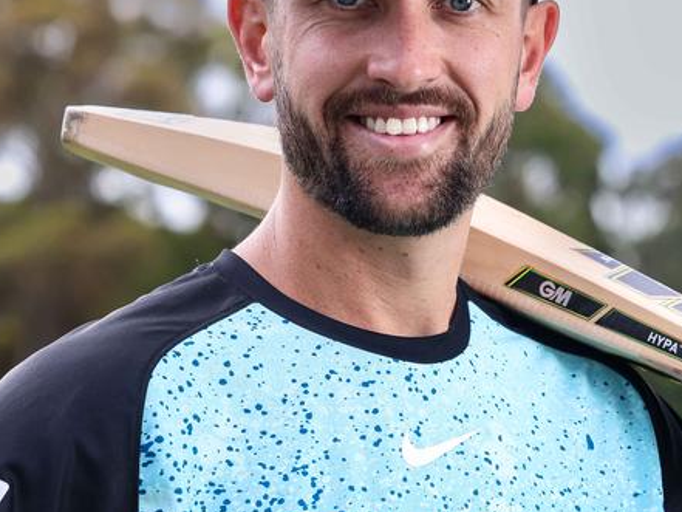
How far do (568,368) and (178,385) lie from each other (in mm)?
570

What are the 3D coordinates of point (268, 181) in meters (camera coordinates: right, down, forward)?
(-0.10, -0.10, 2.92)

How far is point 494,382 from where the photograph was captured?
95.5 inches

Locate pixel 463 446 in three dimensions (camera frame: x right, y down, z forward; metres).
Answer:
(0.14, 0.21, 2.32)

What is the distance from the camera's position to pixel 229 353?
7.45ft

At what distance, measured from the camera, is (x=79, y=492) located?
6.85ft

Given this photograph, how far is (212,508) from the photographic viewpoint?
217 centimetres

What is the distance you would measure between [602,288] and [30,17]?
27.3 meters

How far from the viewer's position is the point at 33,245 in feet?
89.3

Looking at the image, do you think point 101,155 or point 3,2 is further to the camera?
point 3,2

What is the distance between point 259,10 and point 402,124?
0.99 feet

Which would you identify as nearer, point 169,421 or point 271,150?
point 169,421

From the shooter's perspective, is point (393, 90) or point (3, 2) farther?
point (3, 2)

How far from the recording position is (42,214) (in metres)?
27.9

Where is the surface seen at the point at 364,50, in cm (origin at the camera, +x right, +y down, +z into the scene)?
(3, -22, 224)

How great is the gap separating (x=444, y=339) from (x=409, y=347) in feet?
0.22

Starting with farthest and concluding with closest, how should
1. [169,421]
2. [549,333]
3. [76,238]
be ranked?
[76,238]
[549,333]
[169,421]

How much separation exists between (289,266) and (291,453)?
231mm

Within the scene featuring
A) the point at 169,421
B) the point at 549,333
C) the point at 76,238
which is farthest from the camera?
the point at 76,238

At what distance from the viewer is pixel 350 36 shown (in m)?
2.26

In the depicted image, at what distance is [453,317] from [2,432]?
620 mm

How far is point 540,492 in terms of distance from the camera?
2356mm

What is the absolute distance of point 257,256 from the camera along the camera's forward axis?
2376 mm
